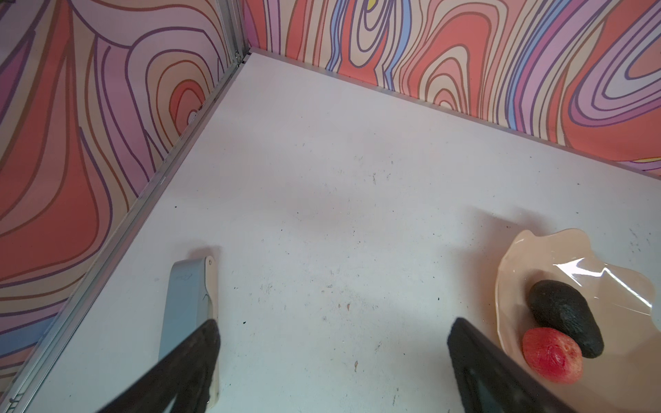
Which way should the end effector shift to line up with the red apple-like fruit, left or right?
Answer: It's right for the red apple-like fruit.
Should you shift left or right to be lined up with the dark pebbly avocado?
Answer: It's right for the dark pebbly avocado.
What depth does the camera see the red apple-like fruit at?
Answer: Roughly 27.7 cm.
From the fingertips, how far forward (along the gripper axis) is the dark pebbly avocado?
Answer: 14.6 cm.
